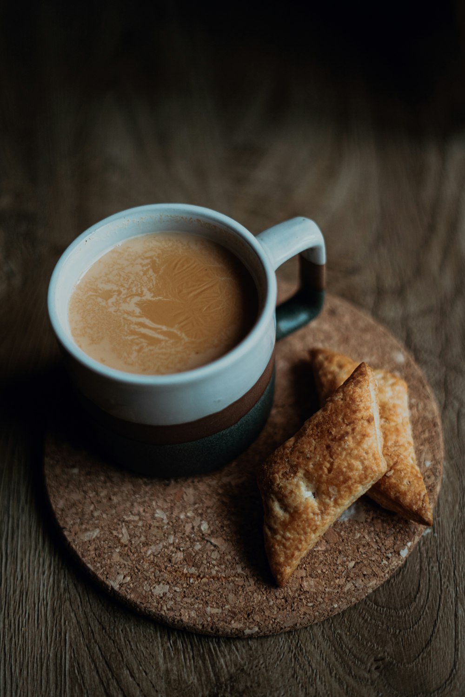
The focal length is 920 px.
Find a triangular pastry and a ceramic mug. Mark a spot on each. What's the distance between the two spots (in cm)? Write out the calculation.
Triangular pastry: at (321, 472), depth ≈ 39.8 cm
Ceramic mug: at (203, 391), depth ≈ 38.0 cm
Offset in the image plane ≈ 6.2 cm
Depth offset = 39.8 − 38.0 = 1.8 cm
Straight-line distance = √(offset in the image plane² + depth offset²) = √(6.2² + 1.8²) = 6.5 cm
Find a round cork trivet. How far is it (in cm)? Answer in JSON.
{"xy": [223, 507], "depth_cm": 42.6}
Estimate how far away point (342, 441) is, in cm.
40.0
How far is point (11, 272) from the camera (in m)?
0.552
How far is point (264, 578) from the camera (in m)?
0.406
